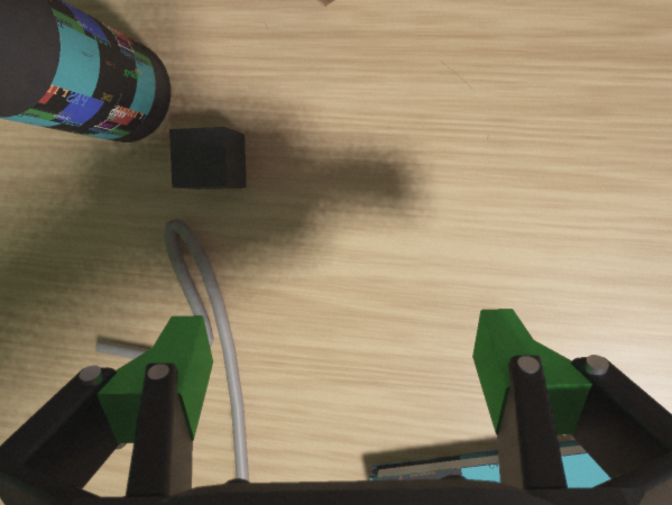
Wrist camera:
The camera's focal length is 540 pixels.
Depth to the block at (208, 158), please. In cm, please. Answer in JSON.
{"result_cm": 23}
Distance of the bottle at (64, 69) from the lens? In cm, please. Answer in JSON.
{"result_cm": 18}
Nearer to camera: point (109, 484), or point (641, 116)? Answer in JSON.
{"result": "point (641, 116)"}
How far apart are the bottle at (64, 69) and the block at (208, 158) in real space, point to point? In cm, please. Answer in JSON.
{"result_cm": 6}
Say the depth of point (664, 387). In cm, please. Answer in JSON.
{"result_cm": 23}
What's the range from the camera to point (275, 456)? In cm, please. Answer in JSON.
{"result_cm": 26}
Need depth of point (274, 83) from the camera. In cm, please. Answer in JSON.
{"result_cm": 25}
